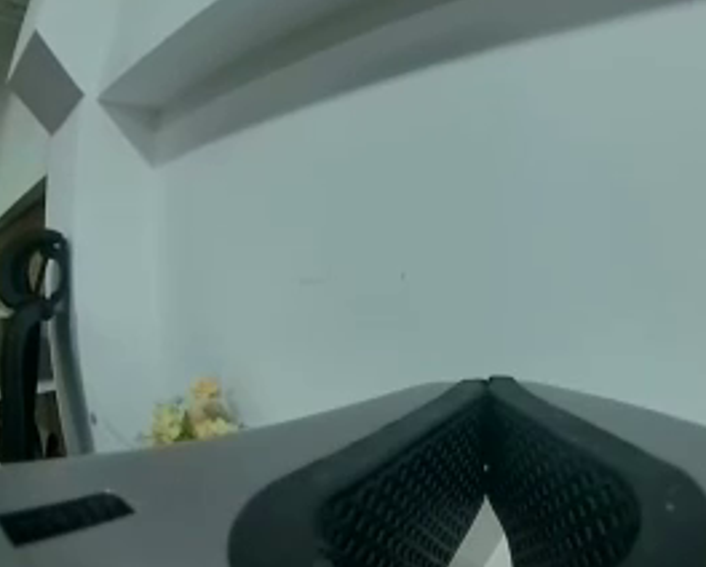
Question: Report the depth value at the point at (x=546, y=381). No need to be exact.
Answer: 0.44 m from the camera.

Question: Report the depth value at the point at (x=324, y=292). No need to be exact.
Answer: 0.65 m from the camera.

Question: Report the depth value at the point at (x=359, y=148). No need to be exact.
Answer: 0.58 m from the camera.

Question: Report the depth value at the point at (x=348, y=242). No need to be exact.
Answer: 0.61 m from the camera.

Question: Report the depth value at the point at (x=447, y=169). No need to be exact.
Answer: 0.49 m from the camera.

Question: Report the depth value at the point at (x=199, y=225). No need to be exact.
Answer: 0.88 m from the camera.

